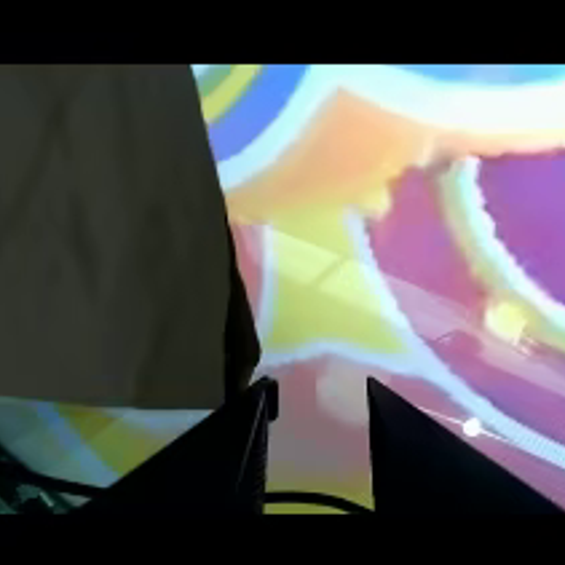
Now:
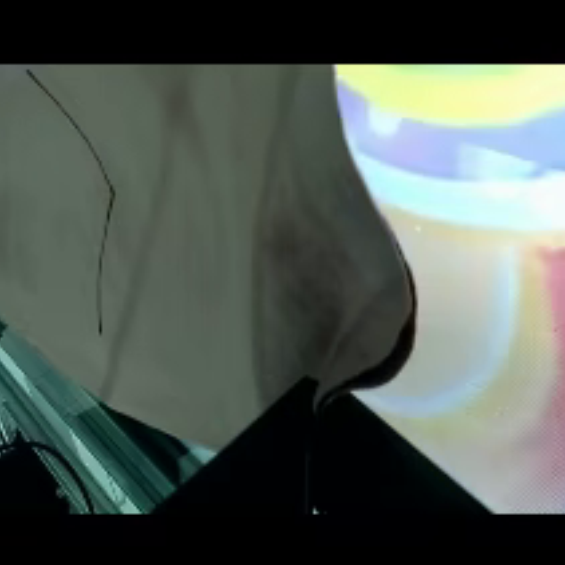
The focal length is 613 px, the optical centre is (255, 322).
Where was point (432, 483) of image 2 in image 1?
on the gripper
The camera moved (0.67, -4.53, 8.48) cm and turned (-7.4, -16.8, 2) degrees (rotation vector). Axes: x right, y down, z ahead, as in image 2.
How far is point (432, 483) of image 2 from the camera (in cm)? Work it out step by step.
In image 1: it moves with the camera, so can't triangulate
Depth by eye ≈ 10.8 cm
